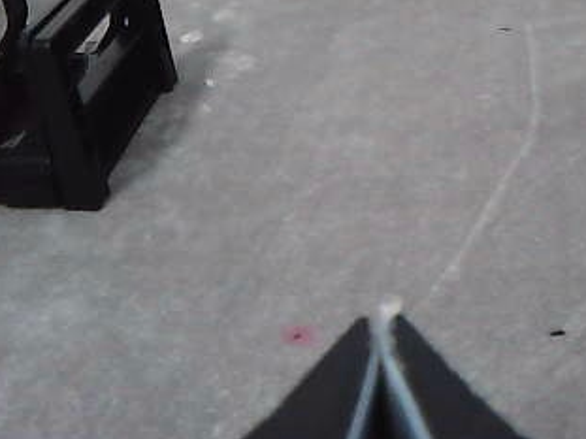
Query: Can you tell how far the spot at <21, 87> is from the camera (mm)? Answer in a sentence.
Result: The estimated depth of the spot at <21, 87> from the camera is 445 mm.
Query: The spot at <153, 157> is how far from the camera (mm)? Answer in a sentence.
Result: Along the camera's viewing axis, the spot at <153, 157> is 401 mm out.
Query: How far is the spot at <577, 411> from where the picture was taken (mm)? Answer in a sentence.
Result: The spot at <577, 411> has a depth from the camera of 252 mm.
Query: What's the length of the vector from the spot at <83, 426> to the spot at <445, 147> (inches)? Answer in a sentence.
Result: Measured point to point, the spot at <83, 426> and the spot at <445, 147> are 7.5 in apart.
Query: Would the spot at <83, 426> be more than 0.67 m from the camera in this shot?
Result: No
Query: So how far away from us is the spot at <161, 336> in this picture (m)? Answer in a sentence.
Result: The estimated depth of the spot at <161, 336> from the camera is 0.305 m.
